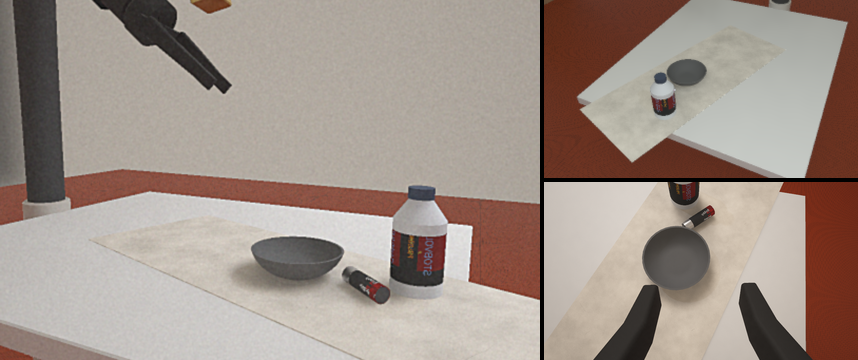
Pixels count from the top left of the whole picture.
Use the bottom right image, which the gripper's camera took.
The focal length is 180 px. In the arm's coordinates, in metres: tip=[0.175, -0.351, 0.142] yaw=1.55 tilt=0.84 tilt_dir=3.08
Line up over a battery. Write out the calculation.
Battery: at (699, 217)
Where the gripper would land if it went straight down: (694, 310)
Gap right in the image: about 0.010 m
Gap up in the image: about 0.178 m
Image right, in the arm's axes = (cos(yaw), sin(yaw)) = (cos(1.55), sin(1.55)) = (0.021, 1.000)
Image up, in the arm's axes = (-sin(yaw), cos(yaw)) = (-1.000, 0.021)
Move = gap right * image right + gap up * image up = 0.010 * (0.021, 1.000) + 0.178 * (-1.000, 0.021) = (-0.178, 0.014) m
Target = tip + move = (0.175, -0.351) + (-0.178, 0.014) = (-0.003, -0.337) m
Distance to move = sqrt((-0.178)^2 + 0.014^2) = 0.179 m
Lined up before moving (within 0.02 m)? 0.179 >= 0.02, so no
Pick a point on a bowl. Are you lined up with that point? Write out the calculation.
Bowl: at (676, 258)
Where the gripper would land if it went straight down: (694, 310)
Gap right in the image: about -0.035 m
Gap up in the image: about 0.099 m
Image right, in the arm's axes = (cos(yaw), sin(yaw)) = (cos(1.55), sin(1.55)) = (0.021, 1.000)
Image up, in the arm's axes = (-sin(yaw), cos(yaw)) = (-1.000, 0.021)
Move = gap right * image right + gap up * image up = -0.035 * (0.021, 1.000) + 0.099 * (-1.000, 0.021) = (-0.100, -0.033) m
Target = tip + move = (0.175, -0.351) + (-0.100, -0.033) = (0.075, -0.384) m
Distance to move = sqrt((-0.100)^2 + (-0.033)^2) = 0.105 m
Lined up (within 0.02 m)? 0.105 >= 0.02, so no
